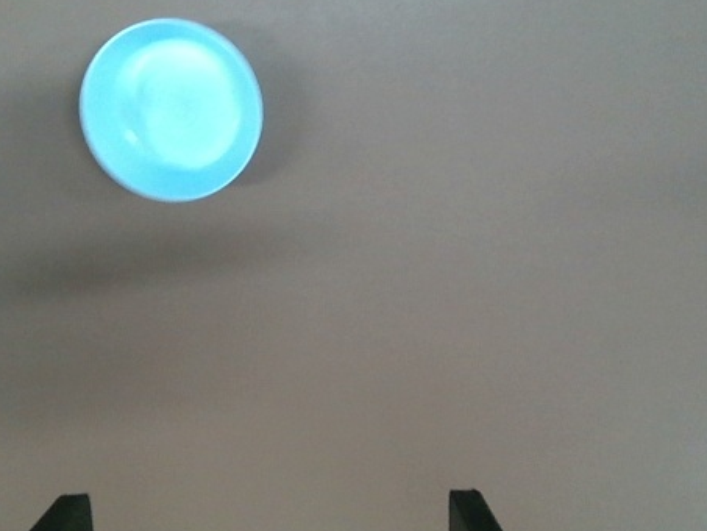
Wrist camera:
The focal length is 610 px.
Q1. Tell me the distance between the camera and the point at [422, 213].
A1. 19.8 in

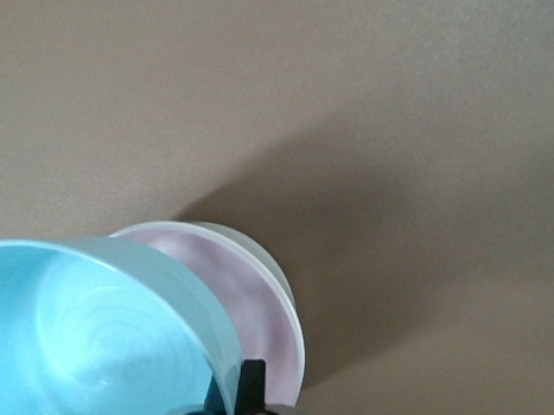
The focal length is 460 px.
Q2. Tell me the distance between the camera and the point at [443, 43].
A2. 8.2 in

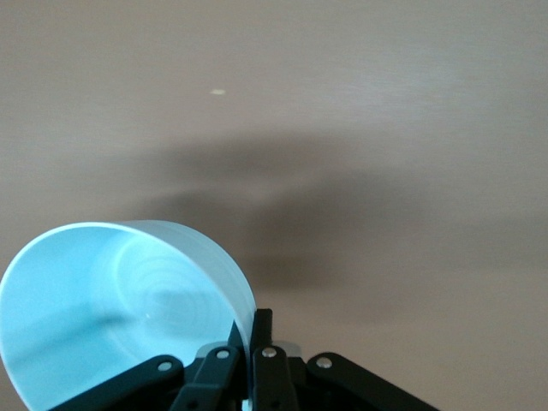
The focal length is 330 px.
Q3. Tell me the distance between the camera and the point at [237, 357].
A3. 4.6 in

